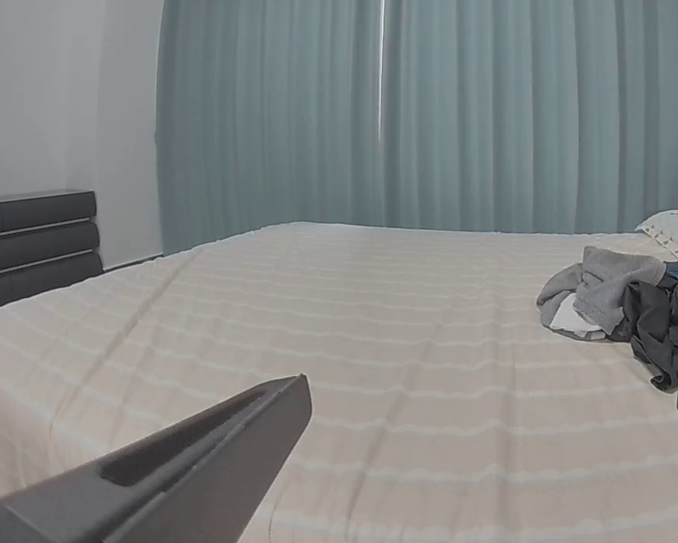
**Question:** distance from the spot at pixel (242, 83) to the spot at pixel (464, 94) (inches)?
**Answer:** approximately 51.9 inches

**Question:** i need the depth for the spot at pixel (593, 424)
[inches]
**Answer:** approximately 16.3 inches

**Question:** What's the z-distance of the spot at pixel (464, 94) from the camera (inches)?
**Answer:** approximately 67.8 inches

**Question:** Determine whether the spot at pixel (508, 473) is positioned farther from the camera than the spot at pixel (242, 83). (yes/no)
**Answer:** no

